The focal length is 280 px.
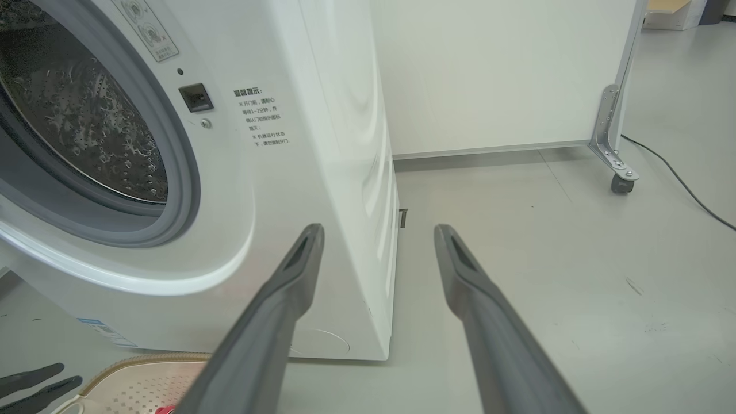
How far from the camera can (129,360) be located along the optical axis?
1.326 feet

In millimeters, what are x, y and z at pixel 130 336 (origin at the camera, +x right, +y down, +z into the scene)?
(-429, 202, 509)

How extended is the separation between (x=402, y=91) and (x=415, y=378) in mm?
684

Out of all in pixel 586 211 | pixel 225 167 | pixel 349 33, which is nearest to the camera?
pixel 225 167

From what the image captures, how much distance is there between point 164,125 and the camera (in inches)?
9.29

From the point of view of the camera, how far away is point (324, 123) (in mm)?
236

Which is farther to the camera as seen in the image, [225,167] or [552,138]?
[552,138]

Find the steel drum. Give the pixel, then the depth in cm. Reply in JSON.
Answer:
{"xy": [87, 126], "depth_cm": 47.8}

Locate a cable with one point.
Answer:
(678, 177)

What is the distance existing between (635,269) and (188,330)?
810 millimetres

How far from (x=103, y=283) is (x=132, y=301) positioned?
0.045 meters

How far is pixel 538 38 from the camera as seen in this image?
2.092 ft

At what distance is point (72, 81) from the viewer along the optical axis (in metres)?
0.465

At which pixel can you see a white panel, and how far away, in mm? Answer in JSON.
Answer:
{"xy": [489, 74], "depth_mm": 700}

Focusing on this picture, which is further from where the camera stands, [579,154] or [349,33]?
[579,154]

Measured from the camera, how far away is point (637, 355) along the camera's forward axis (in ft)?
1.324

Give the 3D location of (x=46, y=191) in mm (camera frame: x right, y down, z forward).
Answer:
(-410, -46, 351)

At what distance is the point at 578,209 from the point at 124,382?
94.4cm

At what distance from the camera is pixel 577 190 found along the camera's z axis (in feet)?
2.308

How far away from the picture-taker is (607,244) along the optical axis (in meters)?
0.567
